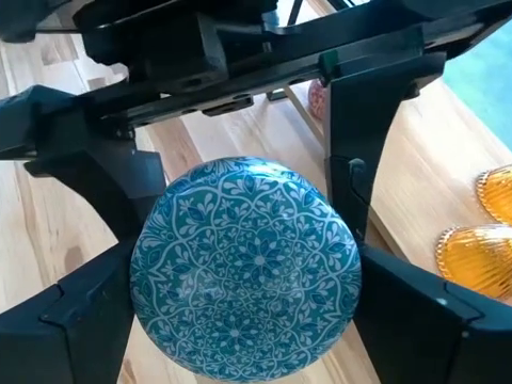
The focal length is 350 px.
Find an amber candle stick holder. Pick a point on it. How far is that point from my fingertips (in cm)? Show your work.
Where the fingertips would meet: pixel (244, 252), depth ≈ 10.9 cm
Amber candle stick holder: pixel (489, 255), depth ≈ 26.1 cm
Ahead = object depth − fingertip depth = 26.1 − 10.9 = 15.2 cm
Right of the fingertips ≈ 20.1 cm
Down from the fingertips ≈ 2.9 cm
Distance = √(ahead² + right² + down²) = √(15.2² + 20.1² + 2.9²) = 25.4 cm
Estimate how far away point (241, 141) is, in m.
0.392
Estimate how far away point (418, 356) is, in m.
0.069
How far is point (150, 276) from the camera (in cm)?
8.7
